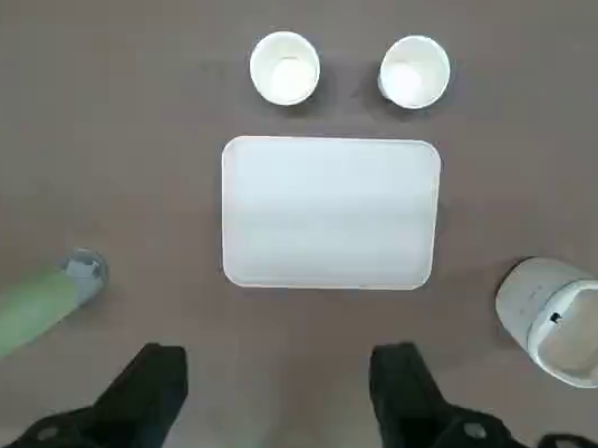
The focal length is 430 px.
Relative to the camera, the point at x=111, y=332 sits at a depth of 67.1 cm.
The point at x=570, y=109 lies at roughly 58.3 cm from the camera.
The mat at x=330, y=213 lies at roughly 61.7 cm from the camera.
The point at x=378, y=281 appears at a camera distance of 63.7 cm.
